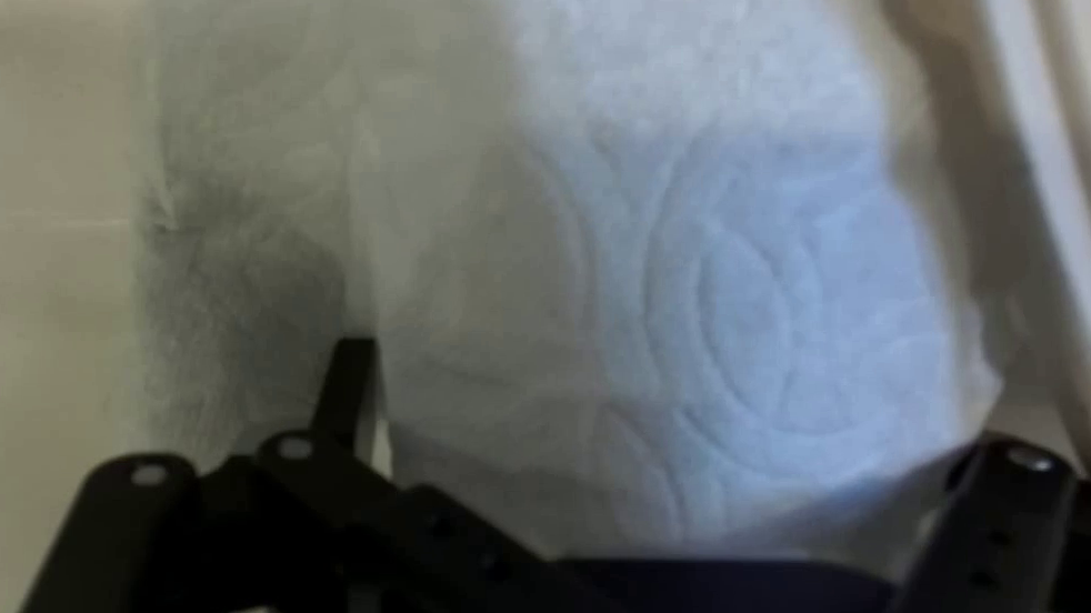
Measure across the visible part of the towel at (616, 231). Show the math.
Actual span: about 13.9 cm
Endpoints: (141, 231), (959, 231)
Span in pixels = 959 - 141 = 818 px
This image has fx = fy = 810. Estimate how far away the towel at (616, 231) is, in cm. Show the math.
Depth = focal length * actual span / span in pixels = 810 * 13.9 / 818 = 13.8 cm
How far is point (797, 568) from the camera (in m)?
0.094
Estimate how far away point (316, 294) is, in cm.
15.4
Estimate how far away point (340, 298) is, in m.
0.153
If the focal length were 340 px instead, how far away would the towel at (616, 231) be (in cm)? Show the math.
Depth = focal length * actual span / span in pixels = 340 * 13.9 / 818 = 5.8 cm
